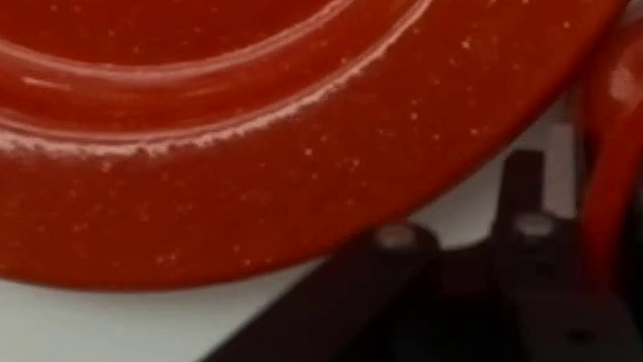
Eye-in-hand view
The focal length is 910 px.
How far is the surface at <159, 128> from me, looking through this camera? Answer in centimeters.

22.1 cm

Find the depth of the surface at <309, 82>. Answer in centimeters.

21.2 cm

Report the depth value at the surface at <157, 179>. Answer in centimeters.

22.0 cm

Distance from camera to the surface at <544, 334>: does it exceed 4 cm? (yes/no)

yes

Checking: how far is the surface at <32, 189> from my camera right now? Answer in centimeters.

22.5 cm

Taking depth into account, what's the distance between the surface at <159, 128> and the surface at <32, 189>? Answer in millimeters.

33 mm

